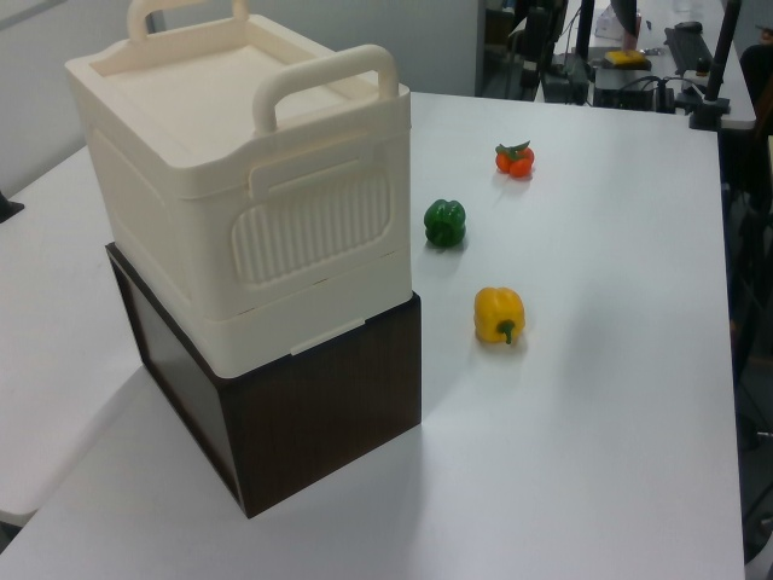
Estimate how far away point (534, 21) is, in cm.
92.8
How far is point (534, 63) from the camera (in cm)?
96.7
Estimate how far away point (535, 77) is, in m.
0.983
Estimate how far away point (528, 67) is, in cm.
97.4
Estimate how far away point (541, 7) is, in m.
0.947
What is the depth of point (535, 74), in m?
0.981
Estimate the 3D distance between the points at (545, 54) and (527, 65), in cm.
10.1
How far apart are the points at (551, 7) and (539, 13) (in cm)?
3.1
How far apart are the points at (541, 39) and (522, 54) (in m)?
0.031
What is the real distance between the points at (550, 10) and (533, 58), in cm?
6.3
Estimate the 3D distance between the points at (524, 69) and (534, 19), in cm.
6.8
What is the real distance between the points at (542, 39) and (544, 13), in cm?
3.0
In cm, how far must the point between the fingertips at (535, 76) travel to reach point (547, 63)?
4.4
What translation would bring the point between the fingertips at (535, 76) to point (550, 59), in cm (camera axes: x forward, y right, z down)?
2.3, 2.5, -3.1
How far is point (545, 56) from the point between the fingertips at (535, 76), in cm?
4.6
